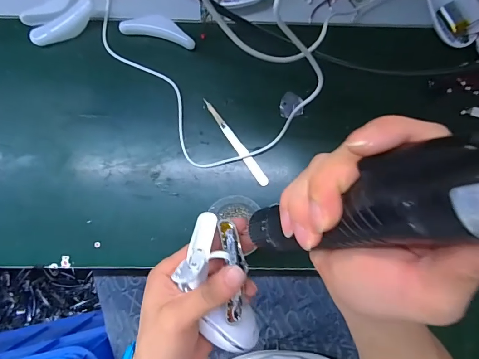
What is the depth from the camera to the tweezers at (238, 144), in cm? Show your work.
Edge pixels: (204, 98), (266, 185)
Physical span parallel to the image plane ≈ 12.8 cm
Apparent span = √((266 - 204)² + (185 - 98)²) = 107 px
Focal length ≈ 350 px
Depth = focal length · physical span / apparent span = 350 · 12.8 / 107 = 41.9 cm
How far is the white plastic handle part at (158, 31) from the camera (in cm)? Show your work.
Edge pixels: (119, 23), (195, 41)
Physical span parallel to the image plane ≈ 9.3 cm
Apparent span = √((195 - 119)² + (41 - 23)²) = 78 px
Depth = focal length · physical span / apparent span = 350 · 9.3 / 78 = 41.7 cm
